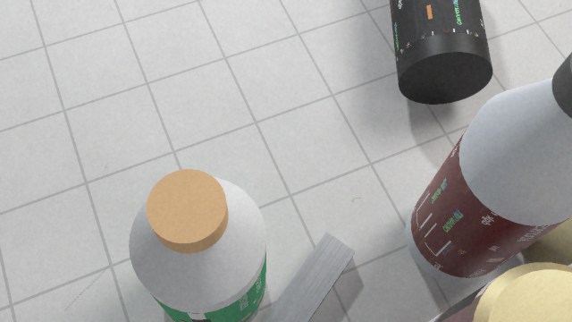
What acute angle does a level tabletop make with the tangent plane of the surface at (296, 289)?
0°
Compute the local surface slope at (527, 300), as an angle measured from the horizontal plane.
0°
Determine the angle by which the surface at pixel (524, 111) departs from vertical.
25°
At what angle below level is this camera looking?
64°
